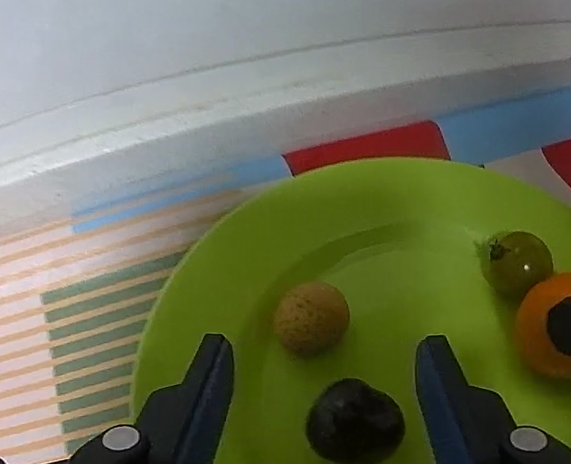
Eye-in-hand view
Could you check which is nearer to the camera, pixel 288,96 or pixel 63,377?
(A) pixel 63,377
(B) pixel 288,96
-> A
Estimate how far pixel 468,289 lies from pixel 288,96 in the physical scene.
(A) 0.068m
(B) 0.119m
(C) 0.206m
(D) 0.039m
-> B
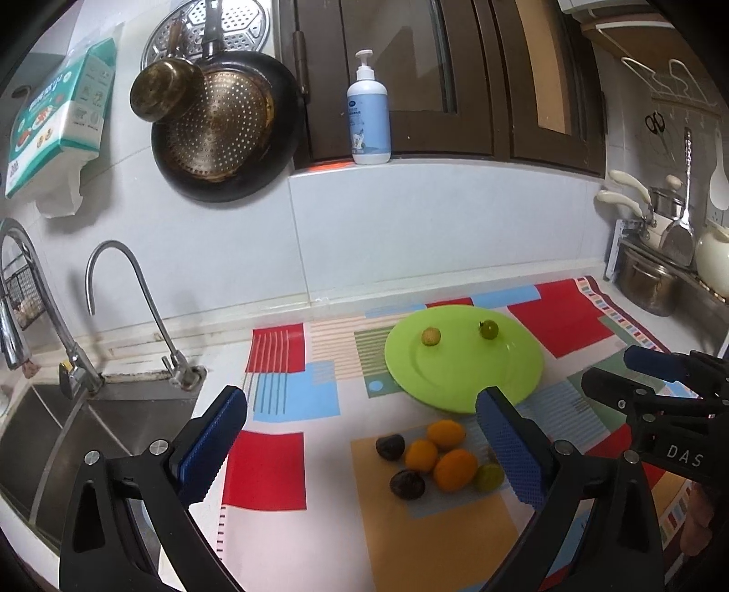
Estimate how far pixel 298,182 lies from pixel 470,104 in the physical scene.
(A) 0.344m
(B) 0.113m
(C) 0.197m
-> A
